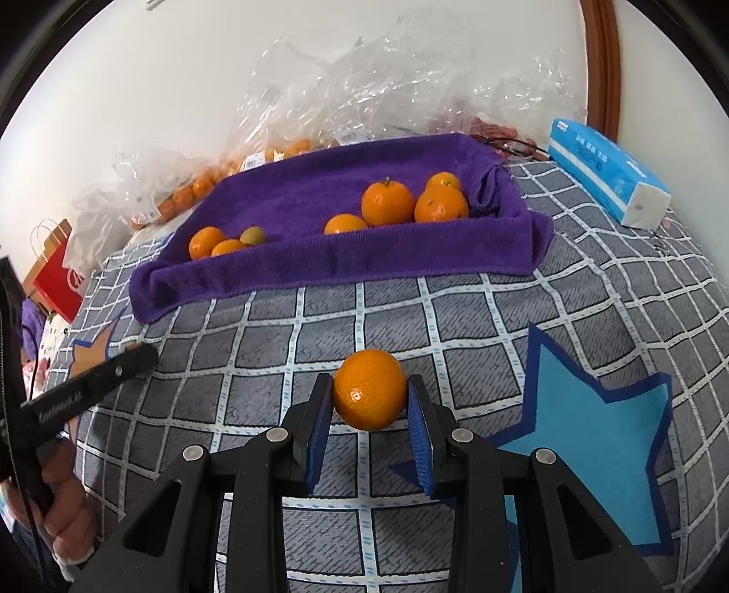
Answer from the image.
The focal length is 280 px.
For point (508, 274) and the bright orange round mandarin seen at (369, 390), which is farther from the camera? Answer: Point (508, 274).
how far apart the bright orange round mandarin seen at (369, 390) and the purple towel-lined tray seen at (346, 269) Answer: About 10.3 centimetres.
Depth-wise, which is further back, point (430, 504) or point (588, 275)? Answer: Point (588, 275).
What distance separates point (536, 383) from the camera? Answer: About 12.4 centimetres.
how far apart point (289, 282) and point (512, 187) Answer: About 18.9 centimetres.
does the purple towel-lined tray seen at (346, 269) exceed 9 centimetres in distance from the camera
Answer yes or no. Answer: Yes.
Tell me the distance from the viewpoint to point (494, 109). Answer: About 32.4 centimetres.
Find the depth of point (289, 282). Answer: About 19.7 centimetres.
